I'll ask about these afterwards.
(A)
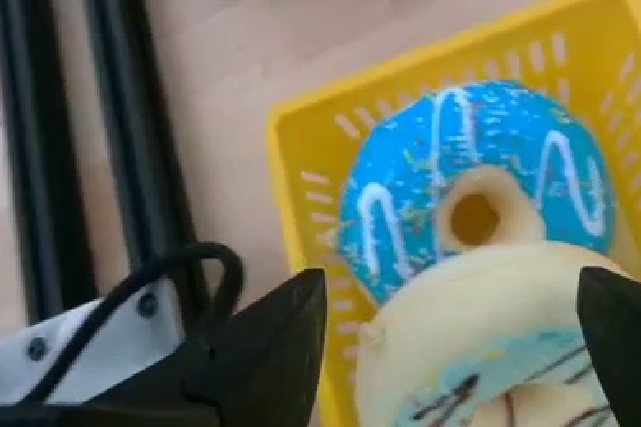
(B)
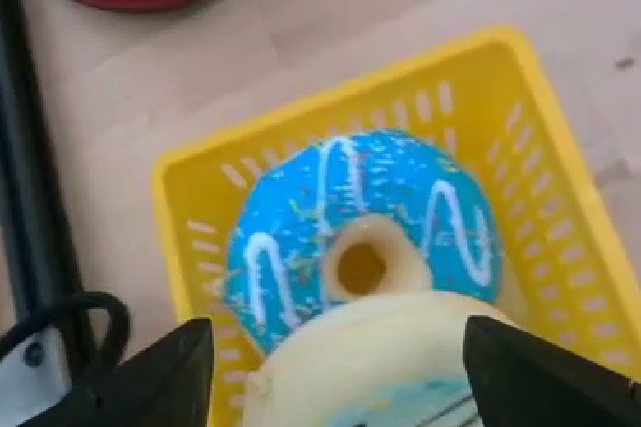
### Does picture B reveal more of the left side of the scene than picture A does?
No

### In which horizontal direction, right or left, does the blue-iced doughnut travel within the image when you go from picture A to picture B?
Left

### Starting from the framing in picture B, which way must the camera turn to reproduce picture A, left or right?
Left

